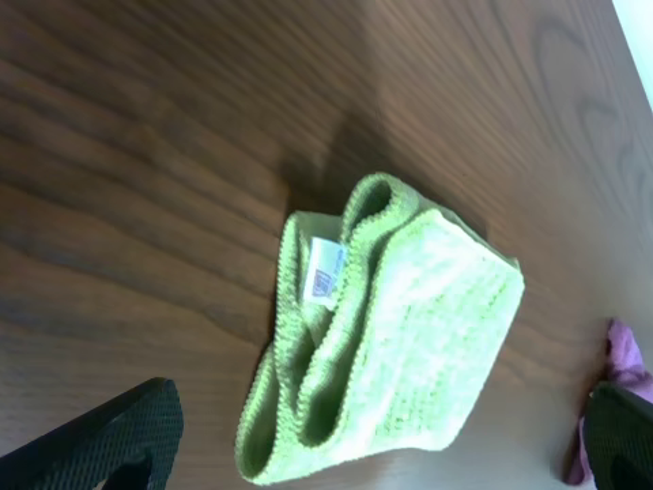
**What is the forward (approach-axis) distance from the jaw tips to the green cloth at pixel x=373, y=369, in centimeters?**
About 7.0 centimeters

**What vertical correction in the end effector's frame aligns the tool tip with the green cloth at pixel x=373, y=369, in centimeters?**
Down by 5.3 centimeters

